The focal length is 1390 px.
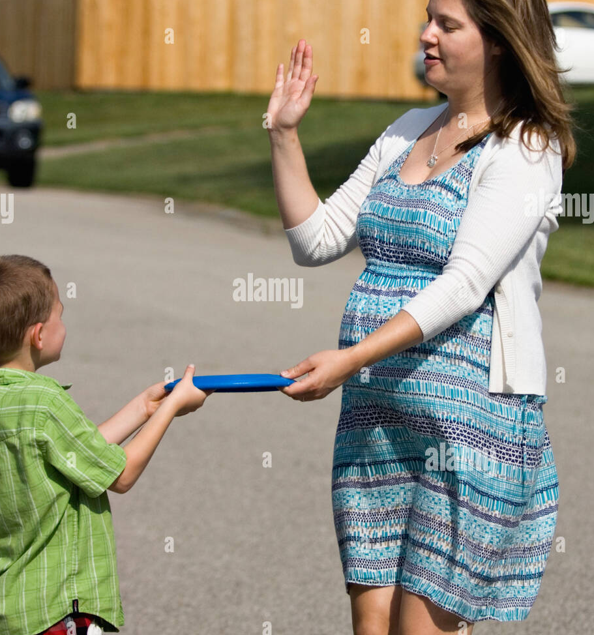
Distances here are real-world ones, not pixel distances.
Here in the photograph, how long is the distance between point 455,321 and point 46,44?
34.4m

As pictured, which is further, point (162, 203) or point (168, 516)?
point (162, 203)

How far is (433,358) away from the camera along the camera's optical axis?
119 inches

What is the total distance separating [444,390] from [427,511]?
268 millimetres

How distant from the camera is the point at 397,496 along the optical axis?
3.11m

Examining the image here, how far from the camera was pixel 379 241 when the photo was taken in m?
3.13

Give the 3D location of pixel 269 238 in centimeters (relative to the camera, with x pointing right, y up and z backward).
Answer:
(-29, 85, -1487)

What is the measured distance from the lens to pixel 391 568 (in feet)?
10.3

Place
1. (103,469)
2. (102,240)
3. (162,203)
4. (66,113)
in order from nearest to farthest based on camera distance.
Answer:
(103,469), (102,240), (162,203), (66,113)

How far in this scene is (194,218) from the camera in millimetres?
16450

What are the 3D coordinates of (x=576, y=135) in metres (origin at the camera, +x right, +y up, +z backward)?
(4.00, 2.60, -20.00)

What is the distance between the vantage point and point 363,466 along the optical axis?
3149 millimetres

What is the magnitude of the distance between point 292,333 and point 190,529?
4.03m

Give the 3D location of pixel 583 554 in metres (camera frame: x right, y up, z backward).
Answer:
(1.11, -0.92, -5.43)

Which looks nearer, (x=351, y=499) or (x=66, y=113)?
(x=351, y=499)

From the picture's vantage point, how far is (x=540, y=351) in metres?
3.08

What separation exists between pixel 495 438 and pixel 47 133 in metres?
26.8

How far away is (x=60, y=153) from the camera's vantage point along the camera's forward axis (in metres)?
25.8

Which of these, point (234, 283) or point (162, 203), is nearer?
point (234, 283)

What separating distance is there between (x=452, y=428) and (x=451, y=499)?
0.15m

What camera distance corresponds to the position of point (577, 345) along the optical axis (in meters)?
9.62

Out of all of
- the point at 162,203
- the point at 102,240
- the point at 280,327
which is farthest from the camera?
the point at 162,203

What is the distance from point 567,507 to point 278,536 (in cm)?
133
